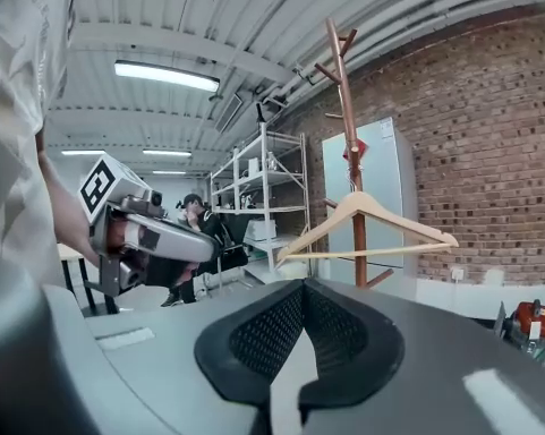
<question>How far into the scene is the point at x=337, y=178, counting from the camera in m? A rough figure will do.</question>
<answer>Approximately 1.1 m.</answer>
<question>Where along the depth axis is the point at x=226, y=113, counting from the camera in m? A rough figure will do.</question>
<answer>2.6 m or so.</answer>
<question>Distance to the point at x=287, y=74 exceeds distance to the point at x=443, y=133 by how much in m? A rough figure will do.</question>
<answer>I'd say 1.0 m.</answer>
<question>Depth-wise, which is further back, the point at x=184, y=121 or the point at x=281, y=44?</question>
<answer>The point at x=184, y=121 lies farther out.</answer>
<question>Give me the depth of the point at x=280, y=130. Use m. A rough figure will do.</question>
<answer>The depth is 2.7 m.</answer>
